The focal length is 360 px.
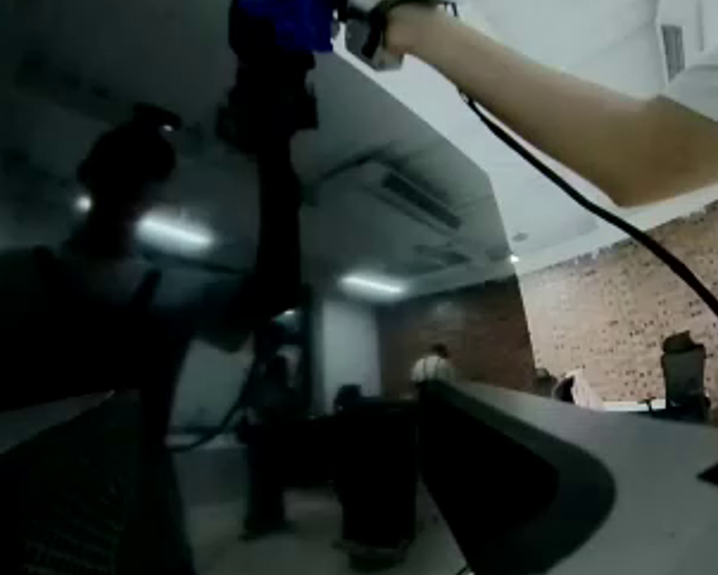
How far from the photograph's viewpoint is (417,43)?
1.111 feet

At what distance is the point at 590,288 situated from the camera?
15.725ft

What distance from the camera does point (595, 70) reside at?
2074 millimetres

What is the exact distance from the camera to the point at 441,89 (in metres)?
2.14

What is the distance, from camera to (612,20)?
5.418 feet

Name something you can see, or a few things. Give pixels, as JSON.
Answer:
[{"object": "blue cloth", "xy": [291, 1]}]

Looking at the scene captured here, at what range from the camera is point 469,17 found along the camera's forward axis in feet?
5.15

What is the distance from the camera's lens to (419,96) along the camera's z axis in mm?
2176

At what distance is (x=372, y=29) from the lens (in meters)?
0.35
